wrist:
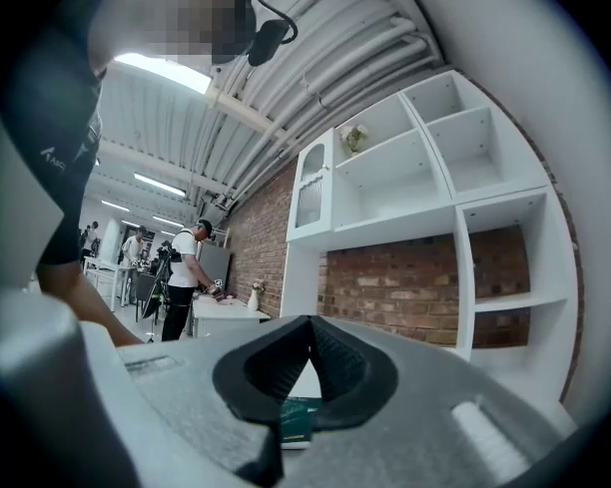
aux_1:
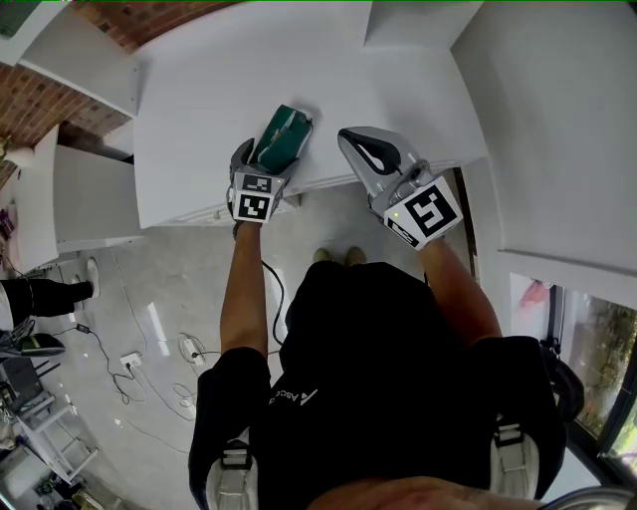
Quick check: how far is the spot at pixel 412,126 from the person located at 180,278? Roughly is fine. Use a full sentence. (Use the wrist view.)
From the spot at pixel 412,126 to the person located at 180,278 it is 2130 mm.

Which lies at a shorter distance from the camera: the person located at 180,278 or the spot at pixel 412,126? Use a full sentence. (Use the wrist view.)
When the person located at 180,278 and the spot at pixel 412,126 are compared by distance to the camera, the closer is the spot at pixel 412,126.

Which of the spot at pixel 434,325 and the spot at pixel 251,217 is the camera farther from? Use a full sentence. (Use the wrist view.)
Of the spot at pixel 434,325 and the spot at pixel 251,217, the more remote from the camera is the spot at pixel 251,217.

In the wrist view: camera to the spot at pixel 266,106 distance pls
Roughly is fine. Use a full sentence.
The distance between the camera and the spot at pixel 266,106 comes out to 1426 mm.

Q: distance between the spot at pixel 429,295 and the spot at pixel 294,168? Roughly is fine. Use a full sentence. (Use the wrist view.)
The Euclidean distance from the spot at pixel 429,295 to the spot at pixel 294,168 measures 1826 mm.

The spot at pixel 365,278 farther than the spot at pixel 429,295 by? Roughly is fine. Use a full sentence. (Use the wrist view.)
With the spot at pixel 429,295 set to zero depth, the spot at pixel 365,278 sits at 244 mm.

